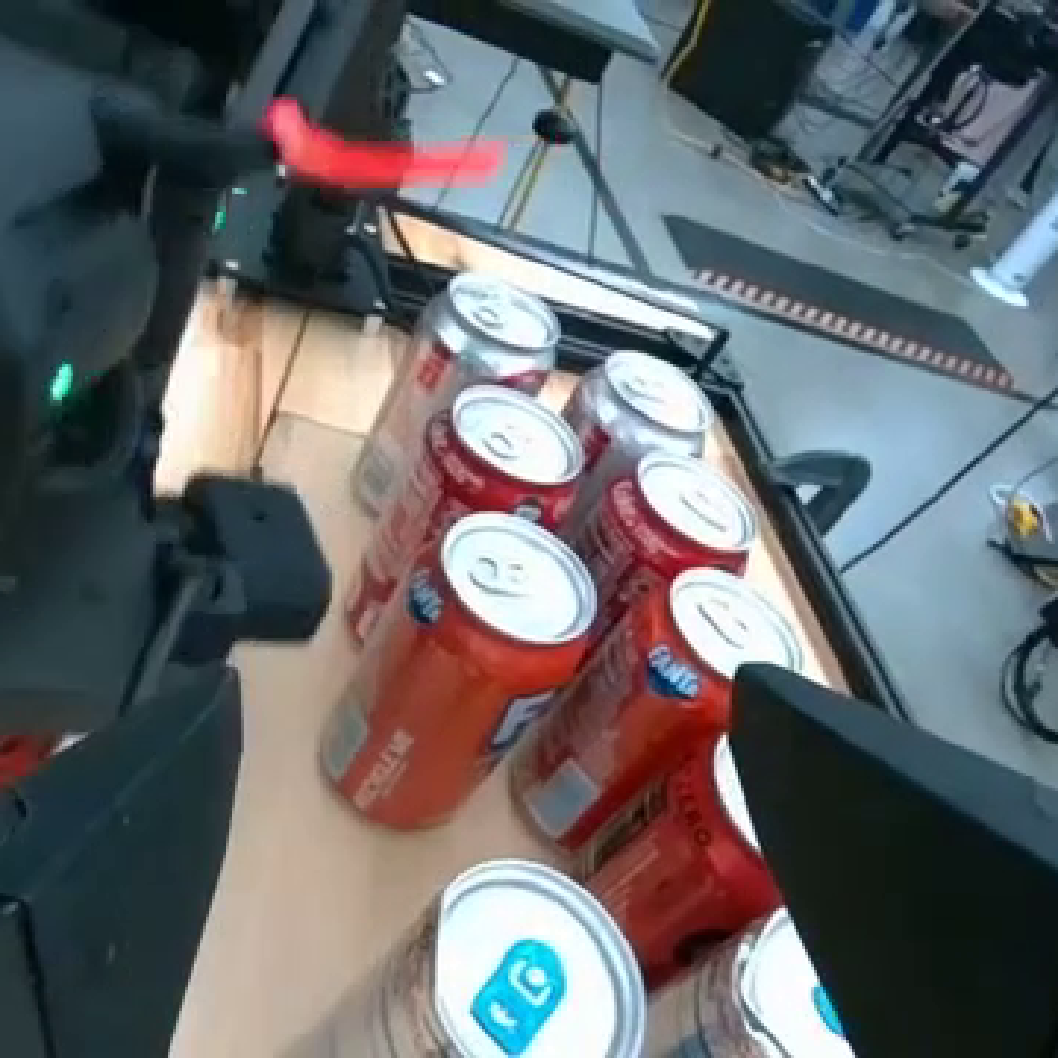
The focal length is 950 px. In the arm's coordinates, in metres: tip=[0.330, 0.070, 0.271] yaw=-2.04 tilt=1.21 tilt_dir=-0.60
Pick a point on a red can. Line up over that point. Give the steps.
Red can: at (477, 648)
Going straight down, the gripper lands: below the picture
Error right in the picture ≈ 0.056 m
Error up in the picture ≈ 0.125 m
Picture right, in the arm's axes = (cos(yaw), sin(yaw)) = (cos(-2.04), sin(-2.04)) = (-0.452, -0.892)
Picture up, in the arm's axes = (-sin(yaw), cos(yaw)) = (0.892, -0.452)
Move = error right · picture right + error up · picture up = 0.056 · (-0.452, -0.892) + 0.125 · (0.892, -0.452) = (0.086, -0.106) m
Target = tip + move = (0.330, 0.070) + (0.086, -0.106) = (0.416, -0.036) m
Length of the move = √(0.086² + (-0.106)²) = 0.136 m
Already lined up (within 0.02 m)? 0.136 ≥ 0.02, so no
